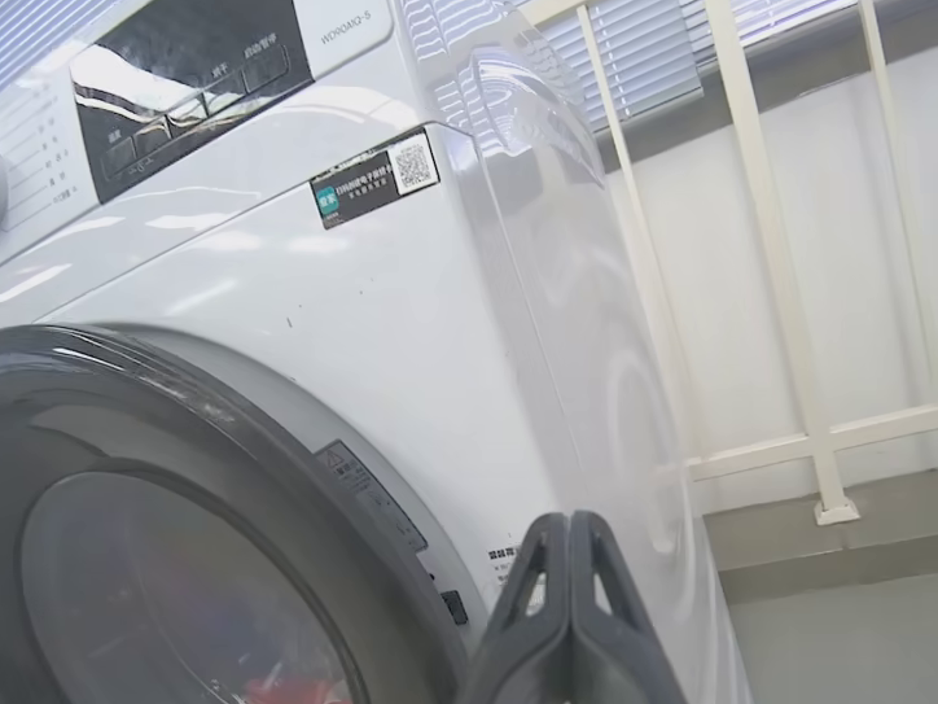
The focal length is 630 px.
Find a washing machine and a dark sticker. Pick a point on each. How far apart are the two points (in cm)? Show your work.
Washing machine: pixel (342, 353), depth ≈ 30.7 cm
Dark sticker: pixel (375, 178), depth ≈ 28.6 cm
Offset across the image ≈ 8.0 cm
Depth offset = 30.7 - 28.6 = 2.1 cm
Distance = √(offset across the image² + depth offset²) = √(8.0² + 2.1²) = 8.3 cm
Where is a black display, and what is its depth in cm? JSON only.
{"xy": [187, 66], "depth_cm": 29.9}
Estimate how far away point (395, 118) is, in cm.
27.9
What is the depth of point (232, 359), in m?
0.316
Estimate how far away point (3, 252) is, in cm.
34.3
